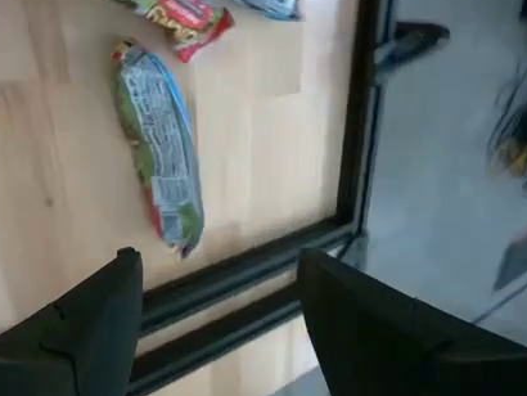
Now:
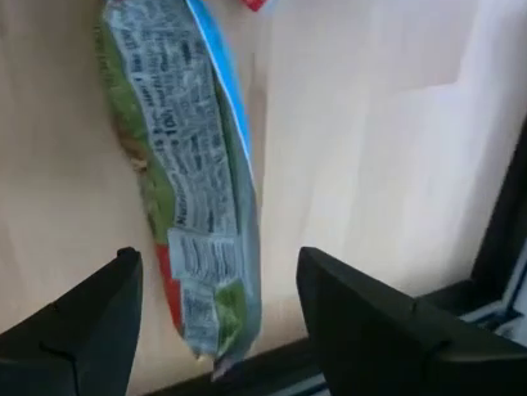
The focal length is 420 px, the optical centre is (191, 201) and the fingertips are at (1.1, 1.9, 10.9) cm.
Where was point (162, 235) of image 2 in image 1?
[147, 182]
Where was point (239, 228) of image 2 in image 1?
[188, 171]
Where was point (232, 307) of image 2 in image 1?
[188, 216]
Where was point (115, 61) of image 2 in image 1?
[124, 91]
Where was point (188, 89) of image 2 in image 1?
[159, 103]
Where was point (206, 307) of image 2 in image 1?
[174, 218]
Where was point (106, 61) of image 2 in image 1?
[119, 92]
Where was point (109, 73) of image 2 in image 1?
[122, 97]
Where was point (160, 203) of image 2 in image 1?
[145, 163]
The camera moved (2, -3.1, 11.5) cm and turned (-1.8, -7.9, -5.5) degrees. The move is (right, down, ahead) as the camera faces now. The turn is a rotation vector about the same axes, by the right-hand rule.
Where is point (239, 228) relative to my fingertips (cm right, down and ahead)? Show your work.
Same point in image 1: (188, 171)
Lens distortion: small
Without the rotation = (188, 171) rotated by (1.8, 7.9, 5.5) degrees = (250, 160)
Disparity in y = 160 - 228 = -68 px
Pixels from centre = 160 - 201 = -41 px
Depth = (focal length × move down - pixels from centre × move ahead) / disparity = (420 × (-3.1) - (-41) × 11.5) / (-68) = (-1302 - (-471.5)) / (-68) = -830.5 / (-68) = 12.2 cm
Right of the camera = (x - centre x) × depth / focal length = (239 - 191) × 12.2 / 420 = 1.4 cm
Down from the camera = (y - centre y) × depth / focal length = (228 - 201) × 12.2 / 420 = 0.8 cm
From the fingertips = (right, down, depth) - fingertips = (1.4, 0.8, 12.2) - (1.1, 1.9, 10.9) = (0.3, -1.1, 1.3) cm
Would the fingertips close on that exact spot? no
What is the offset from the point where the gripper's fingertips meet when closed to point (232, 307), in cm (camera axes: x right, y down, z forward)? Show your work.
Same point in image 1: (188, 216)
Lens distortion: small
Without the rotation = (188, 216) rotated by (1.8, 7.9, 5.5) degrees = (245, 205)
Disparity in y = 205 - 307 = -102 px
Pixels from centre = 205 - 201 = 4 px
Depth = (focal length × move down - pixels from centre × move ahead) / disparity = (420 × (-3.1) - 4 × 11.5) / (-102) = (-1302 - 46) / (-102) = -1348 / (-102) = 13.2 cm
Right of the camera = (x - centre x) × depth / focal length = (232 - 191) × 13.2 / 420 = 1.3 cm
Down from the camera = (y - centre y) × depth / focal length = (307 - 201) × 13.2 / 420 = 3.3 cm
From the fingertips = (right, down, depth) - fingertips = (1.3, 3.3, 13.2) - (1.1, 1.9, 10.9) = (0.2, 1.4, 2.3) cm
Would the fingertips close on that exact spot? no
